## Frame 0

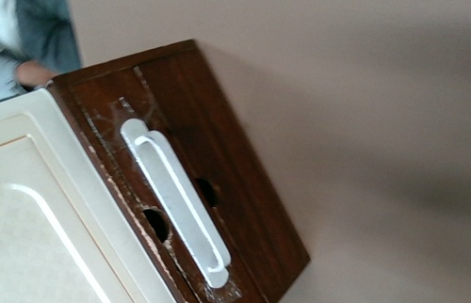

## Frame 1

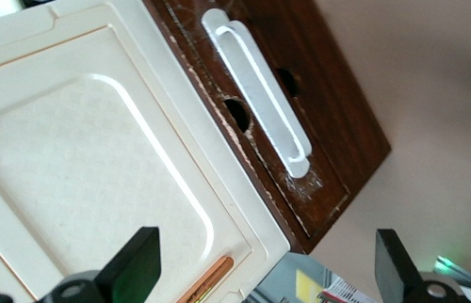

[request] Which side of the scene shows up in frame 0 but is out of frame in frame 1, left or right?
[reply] right
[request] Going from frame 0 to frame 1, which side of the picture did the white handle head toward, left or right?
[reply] right
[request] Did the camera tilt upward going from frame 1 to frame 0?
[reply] yes
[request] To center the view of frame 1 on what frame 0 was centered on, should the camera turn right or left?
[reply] right
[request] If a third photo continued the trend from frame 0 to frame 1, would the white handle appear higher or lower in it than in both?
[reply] higher
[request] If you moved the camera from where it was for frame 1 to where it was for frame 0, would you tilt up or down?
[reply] up
